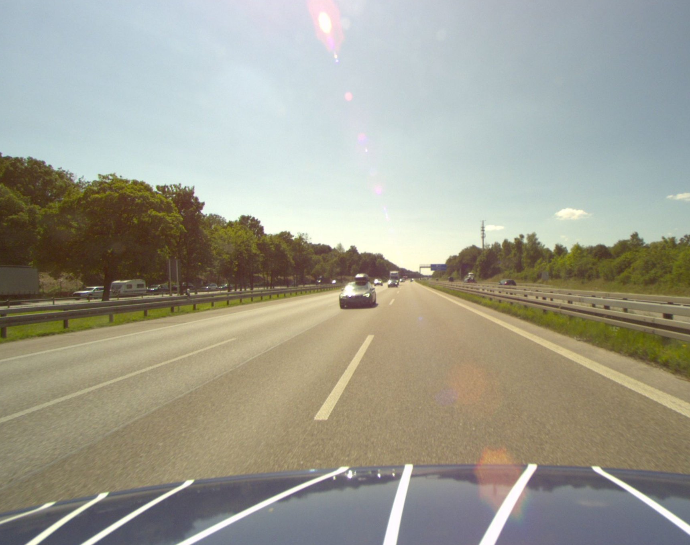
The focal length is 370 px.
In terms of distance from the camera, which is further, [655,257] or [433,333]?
[655,257]

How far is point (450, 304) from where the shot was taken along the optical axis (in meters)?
21.2

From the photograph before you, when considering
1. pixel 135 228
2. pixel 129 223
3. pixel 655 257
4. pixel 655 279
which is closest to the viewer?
pixel 135 228

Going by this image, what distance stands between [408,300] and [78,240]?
29035 millimetres

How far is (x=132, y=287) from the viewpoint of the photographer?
59.8 meters

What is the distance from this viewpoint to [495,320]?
40.5 feet

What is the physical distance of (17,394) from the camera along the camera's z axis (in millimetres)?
6778

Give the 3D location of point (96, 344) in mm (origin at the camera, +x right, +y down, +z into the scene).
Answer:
(-7024, 2124, 12123)

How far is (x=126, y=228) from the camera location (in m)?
33.6

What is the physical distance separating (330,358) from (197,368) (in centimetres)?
255

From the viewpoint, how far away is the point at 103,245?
29.8 m

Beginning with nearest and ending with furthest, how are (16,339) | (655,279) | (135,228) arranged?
(16,339), (135,228), (655,279)

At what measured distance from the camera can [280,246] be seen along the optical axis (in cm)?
6357

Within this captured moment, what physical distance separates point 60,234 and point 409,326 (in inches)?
1206

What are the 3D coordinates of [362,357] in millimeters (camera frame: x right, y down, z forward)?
(448, 1821, 7781)

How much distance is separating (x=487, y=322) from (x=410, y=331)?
122 inches

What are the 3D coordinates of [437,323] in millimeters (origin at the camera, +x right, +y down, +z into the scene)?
(3400, 1833, 12665)

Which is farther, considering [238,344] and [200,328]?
[200,328]

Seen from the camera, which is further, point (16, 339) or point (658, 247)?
point (658, 247)

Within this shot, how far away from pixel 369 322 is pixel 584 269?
62.7 m

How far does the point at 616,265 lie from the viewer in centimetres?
5065

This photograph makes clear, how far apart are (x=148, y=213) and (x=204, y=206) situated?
13.1 metres

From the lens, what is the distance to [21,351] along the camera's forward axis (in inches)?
449
